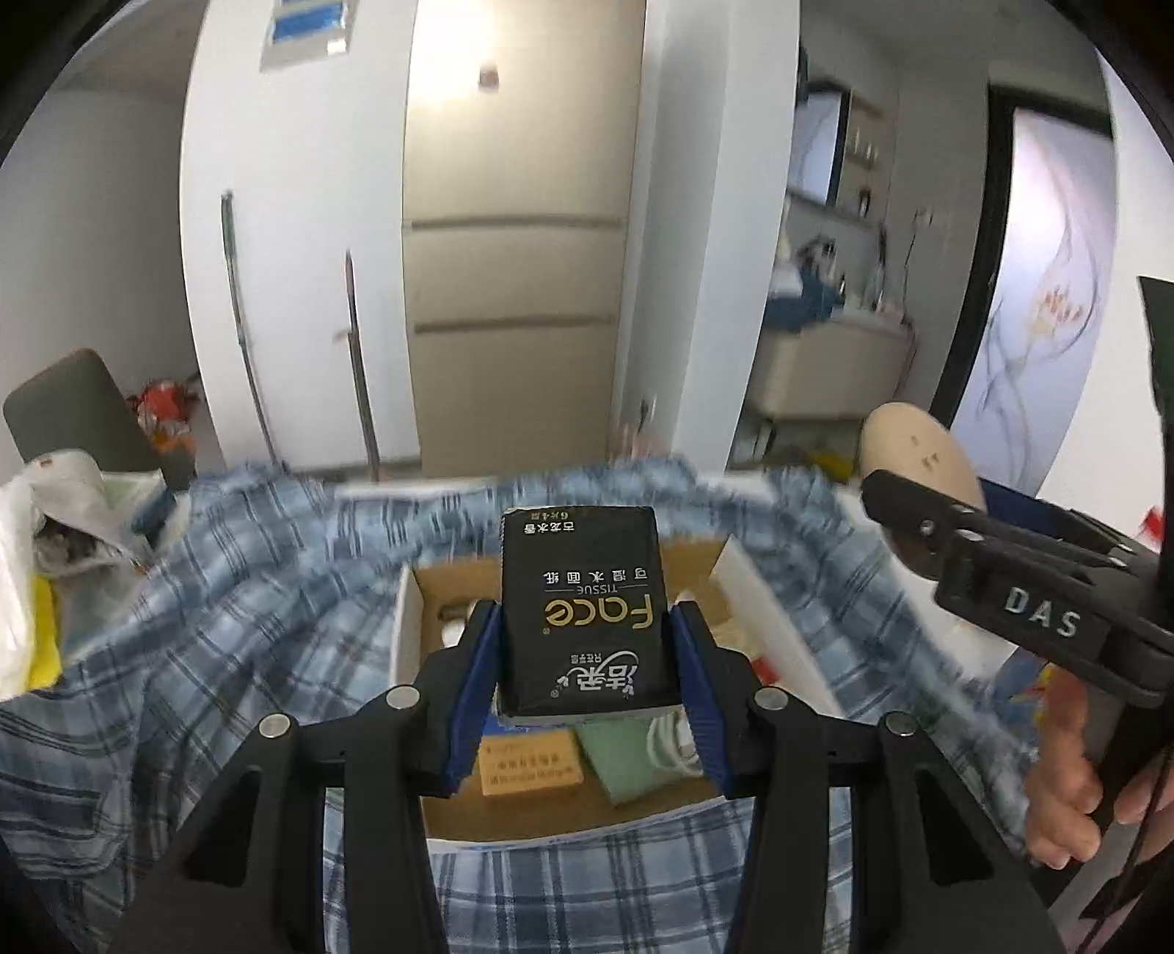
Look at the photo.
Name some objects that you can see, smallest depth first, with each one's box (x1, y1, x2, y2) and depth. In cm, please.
1. orange small box: [478, 729, 584, 797]; 20.1 cm
2. white cable: [646, 709, 704, 777]; 21.4 cm
3. green pouch: [575, 718, 686, 805]; 22.6 cm
4. cardboard box: [390, 539, 842, 842]; 34.5 cm
5. beige cabinet: [410, 321, 615, 476]; 112.2 cm
6. white sink: [829, 306, 907, 337]; 138.6 cm
7. beige cabinet: [746, 312, 910, 420]; 139.6 cm

